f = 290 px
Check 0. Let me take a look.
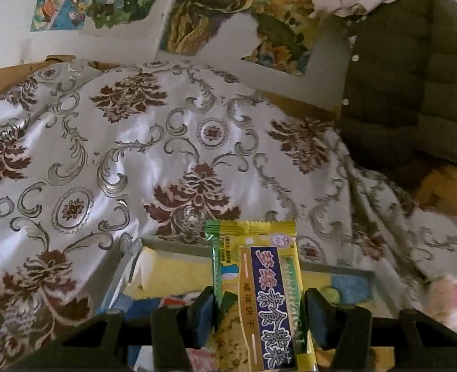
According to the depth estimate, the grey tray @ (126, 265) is 33.0 centimetres from the camera.
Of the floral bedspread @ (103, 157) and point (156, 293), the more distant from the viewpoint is the floral bedspread @ (103, 157).
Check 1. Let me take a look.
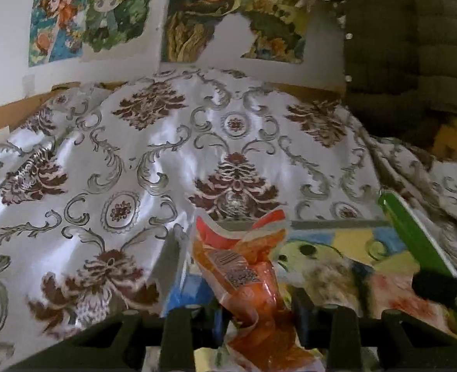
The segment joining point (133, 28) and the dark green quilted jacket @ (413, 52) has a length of 91.4 centimetres.
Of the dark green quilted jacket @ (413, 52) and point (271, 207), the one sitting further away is the dark green quilted jacket @ (413, 52).
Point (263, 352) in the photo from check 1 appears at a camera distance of 11.6 centimetres.
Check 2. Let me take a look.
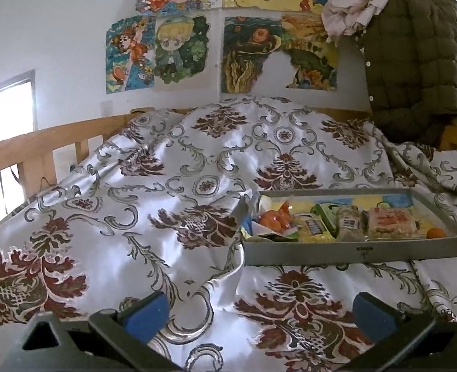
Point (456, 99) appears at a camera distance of 62.8 centimetres.
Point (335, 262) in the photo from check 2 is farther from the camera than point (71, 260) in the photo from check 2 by 7.6 centimetres.
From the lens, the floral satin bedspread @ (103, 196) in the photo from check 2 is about 45.9 centimetres away.
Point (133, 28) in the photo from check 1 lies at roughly 90.3 centimetres from the camera.
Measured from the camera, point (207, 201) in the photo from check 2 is 60.7 centimetres away.
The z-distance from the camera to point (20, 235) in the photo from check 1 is 29.8 centimetres.
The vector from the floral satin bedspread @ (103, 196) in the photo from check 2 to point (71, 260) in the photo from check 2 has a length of 18.2 centimetres.
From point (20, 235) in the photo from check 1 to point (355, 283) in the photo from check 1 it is 41.3 centimetres.
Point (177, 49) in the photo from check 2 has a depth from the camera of 121.6 centimetres.
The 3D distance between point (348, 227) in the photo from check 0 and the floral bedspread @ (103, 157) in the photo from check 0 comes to 45.2 centimetres.
